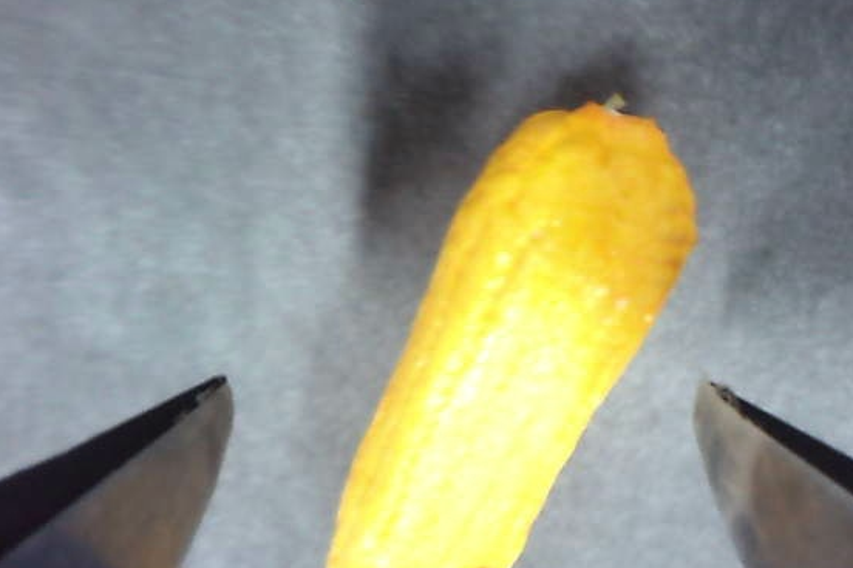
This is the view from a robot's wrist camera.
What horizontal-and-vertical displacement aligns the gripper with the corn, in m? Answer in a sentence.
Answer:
The offset is 0.007 m right and 0.010 m up.
